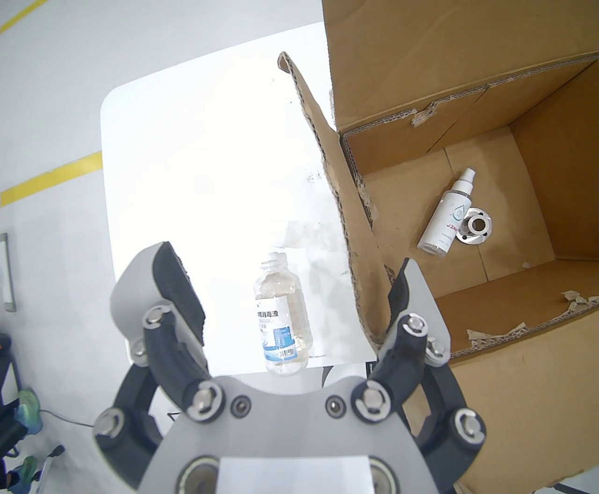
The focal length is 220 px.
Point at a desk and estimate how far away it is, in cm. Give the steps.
Position in the image: (187, 163)
Opposite edges: (204, 56), (253, 372)
Span in the image = sqrt((253 - 204)**2 + (372 - 56)**2) = 320 px
Real span ~ 58.6 cm
Depth = focal length * real span / span in the image = 220 * 58.6 / 320 = 40.3 cm
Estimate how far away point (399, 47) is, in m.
0.149
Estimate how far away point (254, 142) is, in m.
0.388
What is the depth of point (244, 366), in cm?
38.8
